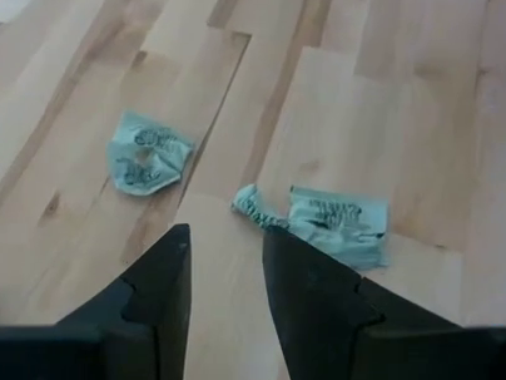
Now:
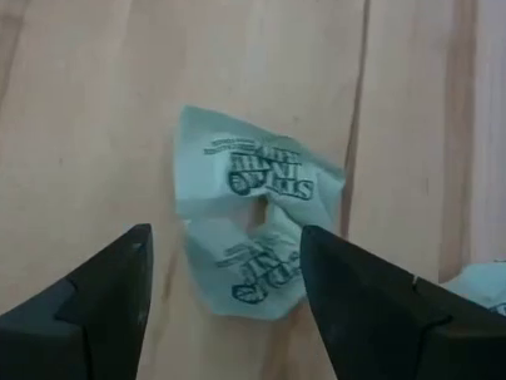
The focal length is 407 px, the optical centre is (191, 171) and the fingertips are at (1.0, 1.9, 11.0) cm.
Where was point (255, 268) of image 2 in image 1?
[135, 168]
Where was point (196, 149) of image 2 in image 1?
[126, 128]
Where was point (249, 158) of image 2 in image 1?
[149, 133]
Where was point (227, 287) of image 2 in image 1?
[122, 176]
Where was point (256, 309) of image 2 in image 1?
[133, 187]
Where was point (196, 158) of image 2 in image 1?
[124, 131]
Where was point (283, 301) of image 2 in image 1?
[147, 188]
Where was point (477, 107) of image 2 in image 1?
[277, 127]
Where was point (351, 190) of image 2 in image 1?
[200, 154]
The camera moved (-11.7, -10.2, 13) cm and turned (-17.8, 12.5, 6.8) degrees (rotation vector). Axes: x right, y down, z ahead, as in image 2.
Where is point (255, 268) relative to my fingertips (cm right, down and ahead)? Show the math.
In image 1: (135, 168)
Lens distortion: small
With the camera's turn undone = (135, 168) rotated by (17.8, -12.5, -6.8) degrees = (26, 46)
Shift in x = 26 - 255 = -229 px
Pixels from centre = 26 - 191 = -165 px
Depth = (focal length * move right - pixels from centre * move ahead) / shift = (407 * (-11.7) - (-165) * 13) / (-229) = (-4761.9 - (-2145)) / (-229) = -2616.9 / (-229) = 11.4 cm
Right of the camera = (x - centre x) * depth / focal length = (255 - 191) * 11.4 / 407 = 1.8 cm
Down from the camera = (y - centre y) * depth / focal length = (268 - 171) * 11.4 / 407 = 2.7 cm
From the fingertips = (right, down, depth) - fingertips = (1.8, 2.7, 11.4) - (1.0, 1.9, 11.0) = (0.8, 0.8, 0.4) cm
Between the fingers? yes
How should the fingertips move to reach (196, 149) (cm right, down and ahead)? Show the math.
In image 1: (126, 128)
Lens distortion: small
With the camera's turn undone = (126, 128) rotated by (17.8, -12.5, -6.8) degrees = (5, -1)
Shift in x = 5 - 196 = -191 px
Pixels from centre = 5 - 191 = -186 px
Depth = (focal length * move right - pixels from centre * move ahead) / shift = (407 * (-11.7) - (-186) * 13) / (-191) = (-4761.9 - (-2418)) / (-191) = -2343.9 / (-191) = 12.3 cm
Right of the camera = (x - centre x) * depth / focal length = (196 - 191) * 12.3 / 407 = 0.2 cm
Down from the camera = (y - centre y) * depth / focal length = (149 - 171) * 12.3 / 407 = -0.7 cm
From the fingertips = (right, down, depth) - fingertips = (0.2, -0.7, 12.3) - (1.0, 1.9, 11.0) = (-0.8, -2.6, 1.3) cm
Between the fingers? no
